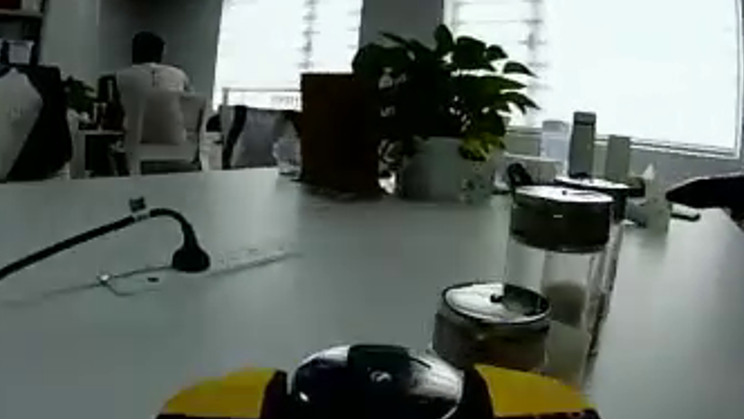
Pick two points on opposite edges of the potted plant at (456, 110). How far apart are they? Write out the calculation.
Physical span ≈ 32.0 cm
Endpoints: (379, 123), (530, 99)
Apparent span = √((530 − 379)² + (123 − 99)²) = 153 px
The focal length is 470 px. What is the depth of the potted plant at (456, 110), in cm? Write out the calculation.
Distance from the camera = focal length × physical span / apparent span = 470 × 32.0 / 153 = 98.3 cm
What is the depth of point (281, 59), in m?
3.705
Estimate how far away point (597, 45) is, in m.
2.280
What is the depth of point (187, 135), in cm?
256.2
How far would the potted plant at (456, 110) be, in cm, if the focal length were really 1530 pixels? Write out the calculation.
Distance from the camera = focal length × physical span / apparent span = 1530 × 32.0 / 153 = 320.0 cm
